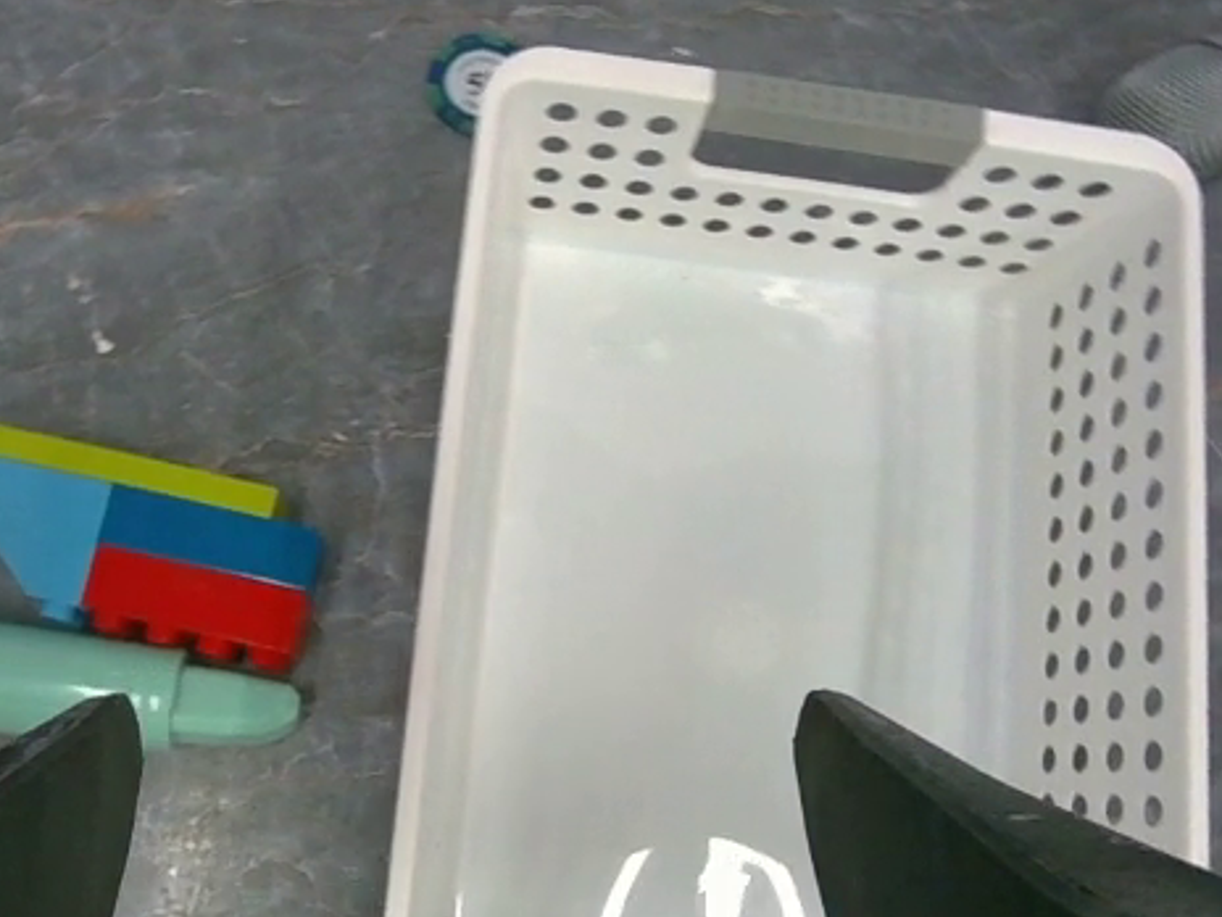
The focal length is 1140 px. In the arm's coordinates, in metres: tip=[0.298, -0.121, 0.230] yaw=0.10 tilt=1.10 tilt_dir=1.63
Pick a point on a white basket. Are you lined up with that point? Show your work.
White basket: at (1144, 604)
Going straight down, the gripper lands at: (429, 778)
Error right in the image ~ 0.201 m
Error up in the image ~ 0.047 m
Image right, in the arm's axes = (cos(yaw), sin(yaw)) = (cos(0.10), sin(0.10)) = (0.995, 0.100)
Image up, in the arm's axes = (-sin(yaw), cos(yaw)) = (-0.100, 0.995)
Move = error right * image right + error up * image up = 0.201 * (0.995, 0.100) + 0.047 * (-0.100, 0.995) = (0.195, 0.067) m
Goal = tip + move = (0.298, -0.121) + (0.195, 0.067) = (0.493, -0.054) m
Length of the move = sqrt(0.195**2 + 0.067**2) = 0.206 m
Lined up (within 0.02 m)? 0.206 >= 0.02, so no
